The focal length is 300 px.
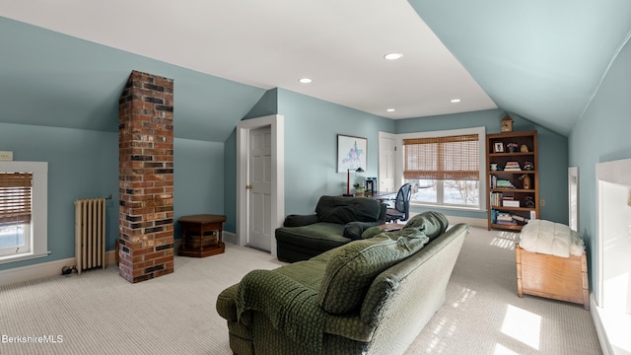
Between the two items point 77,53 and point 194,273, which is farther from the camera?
point 194,273

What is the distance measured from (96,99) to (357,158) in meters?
3.93

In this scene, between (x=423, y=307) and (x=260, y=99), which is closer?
(x=423, y=307)

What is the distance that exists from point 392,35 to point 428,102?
9.23 feet

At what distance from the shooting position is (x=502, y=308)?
2557 mm

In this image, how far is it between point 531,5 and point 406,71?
226 cm

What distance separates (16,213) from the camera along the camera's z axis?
327 centimetres

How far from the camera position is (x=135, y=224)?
10.5 ft

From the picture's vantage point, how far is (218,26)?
2.39 metres

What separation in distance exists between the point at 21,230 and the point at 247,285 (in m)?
3.27

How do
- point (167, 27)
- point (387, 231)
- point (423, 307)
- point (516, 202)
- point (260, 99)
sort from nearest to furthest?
point (423, 307)
point (167, 27)
point (387, 231)
point (260, 99)
point (516, 202)

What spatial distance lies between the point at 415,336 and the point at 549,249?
147 cm

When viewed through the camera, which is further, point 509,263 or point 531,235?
point 509,263

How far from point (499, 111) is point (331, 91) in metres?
3.48

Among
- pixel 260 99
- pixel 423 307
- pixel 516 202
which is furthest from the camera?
pixel 516 202

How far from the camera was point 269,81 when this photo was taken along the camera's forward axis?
3896mm

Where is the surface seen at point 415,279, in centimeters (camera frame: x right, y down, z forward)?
(52, 53, 158)

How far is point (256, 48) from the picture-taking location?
2846mm

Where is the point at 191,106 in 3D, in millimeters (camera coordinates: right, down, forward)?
(-1618, -922, 3961)

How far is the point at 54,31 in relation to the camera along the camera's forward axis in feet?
8.29

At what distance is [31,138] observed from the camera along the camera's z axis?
329 cm

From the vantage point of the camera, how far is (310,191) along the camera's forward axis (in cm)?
466

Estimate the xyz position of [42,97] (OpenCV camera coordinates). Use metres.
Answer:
(-2.70, -0.80, 3.00)
